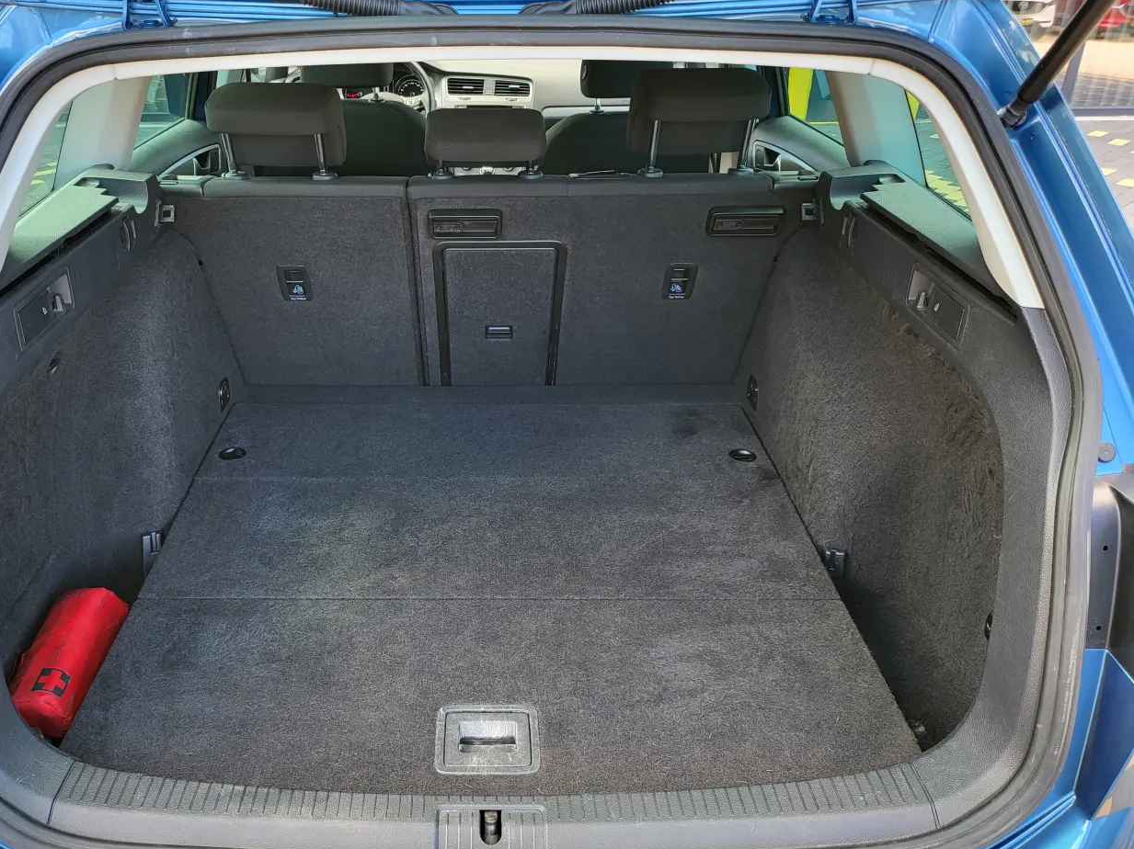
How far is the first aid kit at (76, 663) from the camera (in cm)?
120.3
